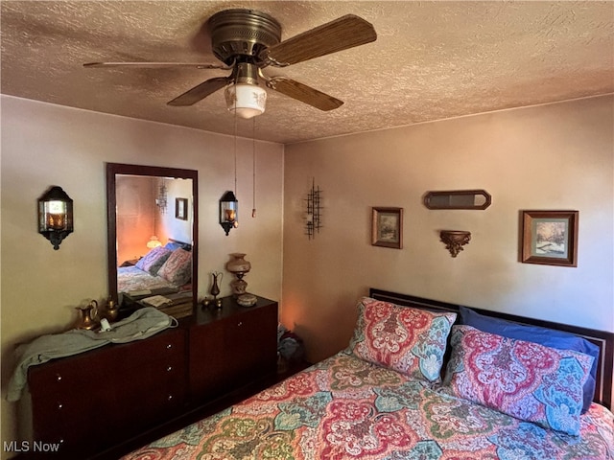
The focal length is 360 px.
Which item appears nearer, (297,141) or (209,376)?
(209,376)

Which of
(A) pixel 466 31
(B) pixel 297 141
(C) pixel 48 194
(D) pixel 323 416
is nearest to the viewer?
(A) pixel 466 31

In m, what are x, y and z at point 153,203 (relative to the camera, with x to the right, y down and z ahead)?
(-1.22, -0.21, 2.88)

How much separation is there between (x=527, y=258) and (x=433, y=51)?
5.06 ft

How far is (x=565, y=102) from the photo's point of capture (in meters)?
2.17

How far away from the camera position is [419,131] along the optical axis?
2.79 meters

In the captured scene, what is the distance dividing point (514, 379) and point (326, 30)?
195 centimetres

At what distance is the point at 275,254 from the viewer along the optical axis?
152 inches

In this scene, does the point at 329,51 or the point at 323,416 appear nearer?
the point at 329,51

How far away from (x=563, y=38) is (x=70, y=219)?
9.38 ft

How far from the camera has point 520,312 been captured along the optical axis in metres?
2.38

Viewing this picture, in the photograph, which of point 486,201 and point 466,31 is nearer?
point 466,31

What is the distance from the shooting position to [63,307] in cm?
248

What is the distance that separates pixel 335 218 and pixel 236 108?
222cm

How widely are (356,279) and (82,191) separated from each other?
7.43 feet

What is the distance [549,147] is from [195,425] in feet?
8.45

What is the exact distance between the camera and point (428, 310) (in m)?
2.72

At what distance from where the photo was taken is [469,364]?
6.86 ft

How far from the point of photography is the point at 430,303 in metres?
2.78

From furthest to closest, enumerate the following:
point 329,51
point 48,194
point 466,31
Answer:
point 48,194 → point 466,31 → point 329,51

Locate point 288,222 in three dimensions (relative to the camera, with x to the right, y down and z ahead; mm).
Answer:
(-198, -76, 3824)

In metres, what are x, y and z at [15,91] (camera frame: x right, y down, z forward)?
(-1.69, -0.81, 2.10)

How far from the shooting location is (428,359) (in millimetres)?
2273
